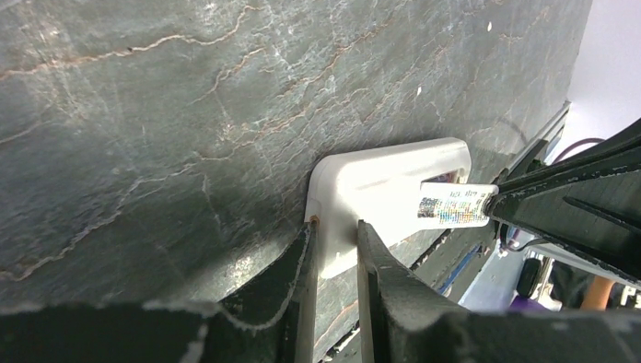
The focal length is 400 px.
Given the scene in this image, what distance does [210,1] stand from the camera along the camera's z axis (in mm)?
98

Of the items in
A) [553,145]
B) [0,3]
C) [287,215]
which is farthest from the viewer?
[553,145]

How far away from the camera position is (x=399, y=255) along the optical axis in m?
0.248

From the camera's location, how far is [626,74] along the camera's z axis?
61.7cm

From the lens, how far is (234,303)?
79mm

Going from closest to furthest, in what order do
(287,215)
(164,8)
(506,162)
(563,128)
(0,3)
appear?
(0,3), (164,8), (287,215), (506,162), (563,128)

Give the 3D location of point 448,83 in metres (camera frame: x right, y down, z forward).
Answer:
(0.075, -0.057, 0.227)

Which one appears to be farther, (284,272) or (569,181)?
(569,181)

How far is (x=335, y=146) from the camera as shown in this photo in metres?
0.157

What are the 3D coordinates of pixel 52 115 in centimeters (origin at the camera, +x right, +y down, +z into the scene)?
(-5.2, -1.3, 8.0)

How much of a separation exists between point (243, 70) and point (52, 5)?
4.6cm

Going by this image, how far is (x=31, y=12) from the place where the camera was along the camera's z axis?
73mm

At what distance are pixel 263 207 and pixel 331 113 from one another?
43 millimetres

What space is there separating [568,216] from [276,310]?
175 mm

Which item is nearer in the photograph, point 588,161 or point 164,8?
point 164,8

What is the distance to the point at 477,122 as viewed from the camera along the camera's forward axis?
294 mm

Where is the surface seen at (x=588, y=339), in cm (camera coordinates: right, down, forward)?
(2.3, 1.3, 3.2)

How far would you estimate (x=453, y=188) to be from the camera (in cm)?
19.6

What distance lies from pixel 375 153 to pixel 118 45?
102 millimetres

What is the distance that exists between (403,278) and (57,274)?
0.253ft

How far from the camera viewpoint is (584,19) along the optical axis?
555 mm

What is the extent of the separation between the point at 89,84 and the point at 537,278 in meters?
0.895

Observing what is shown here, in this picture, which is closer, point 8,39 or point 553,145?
point 8,39
